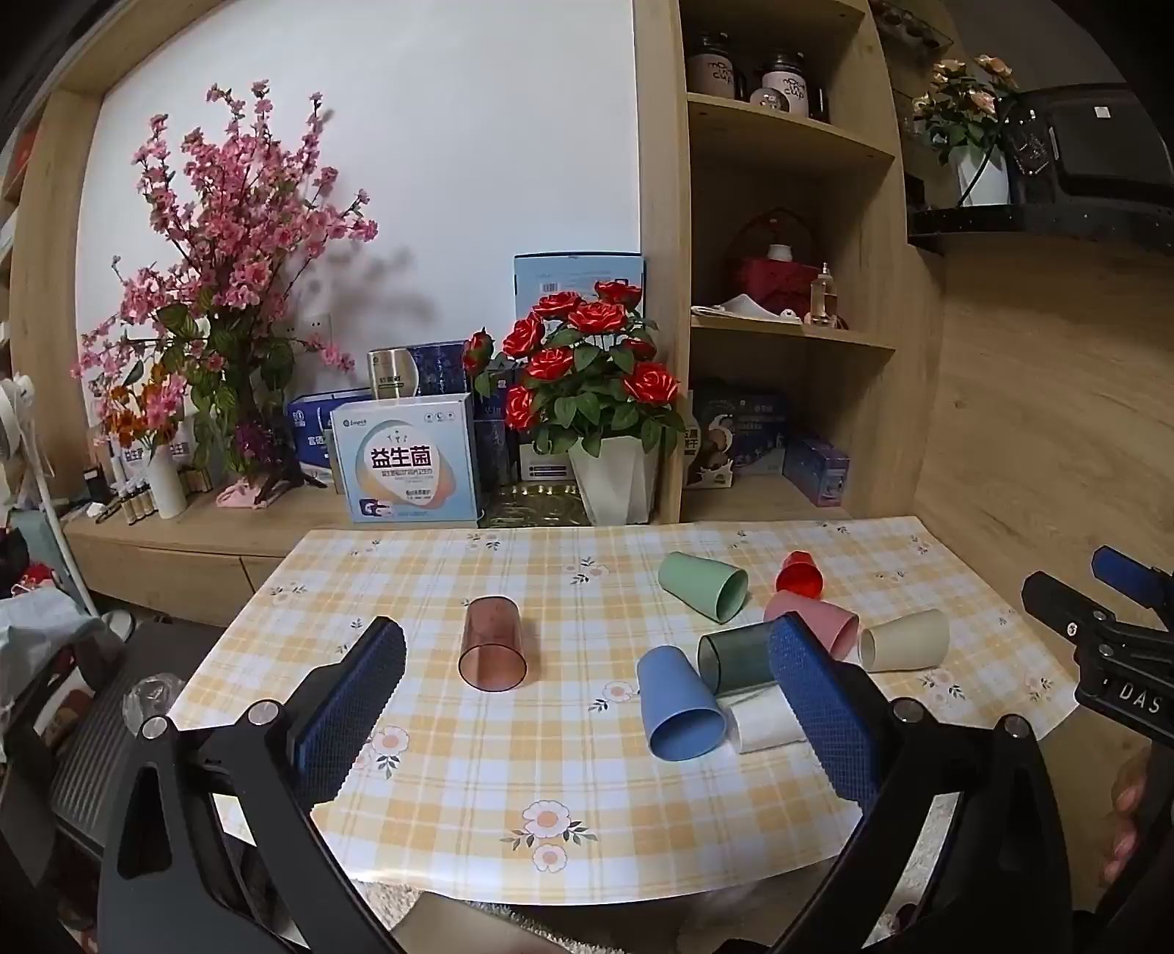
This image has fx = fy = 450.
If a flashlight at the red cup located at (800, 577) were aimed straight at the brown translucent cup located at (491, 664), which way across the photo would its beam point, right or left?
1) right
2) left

2

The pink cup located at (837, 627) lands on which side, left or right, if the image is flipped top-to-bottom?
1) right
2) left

1

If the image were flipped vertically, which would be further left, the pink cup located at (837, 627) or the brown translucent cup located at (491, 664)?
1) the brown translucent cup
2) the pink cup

1

